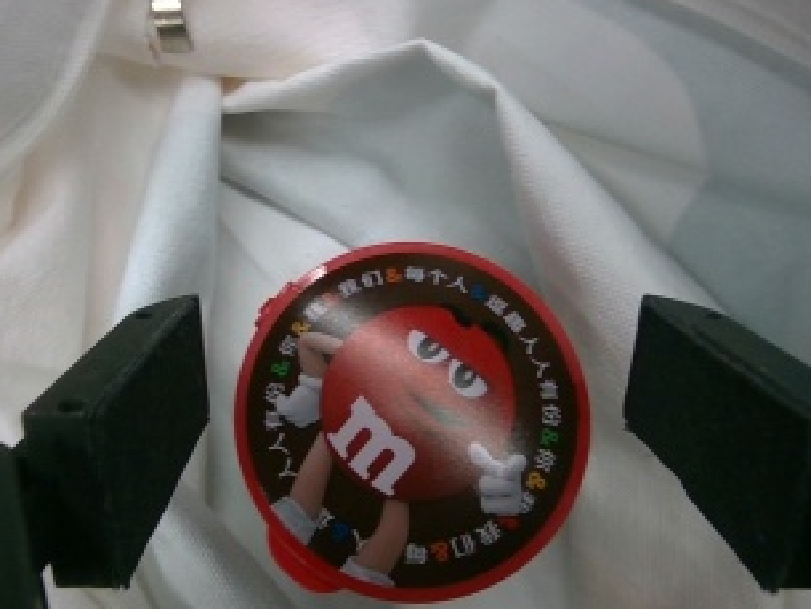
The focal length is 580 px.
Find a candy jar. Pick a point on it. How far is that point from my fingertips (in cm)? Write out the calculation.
Where the fingertips would meet: pixel (414, 323), depth ≈ 11.2 cm
Candy jar: pixel (413, 421), depth ≈ 10.0 cm
Ahead = object depth − fingertip depth = 10.0 − 11.2 = -1.2 cm
Right of the fingertips ≈ -0.1 cm
Down from the fingertips ≈ 1.6 cm
Distance = √(ahead² + right² + down²) = √((-1.2)² + (-0.1)² + 1.6²) = 2.0 cm
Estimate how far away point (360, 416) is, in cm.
10.1
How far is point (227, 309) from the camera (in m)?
0.181
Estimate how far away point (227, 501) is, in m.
0.161
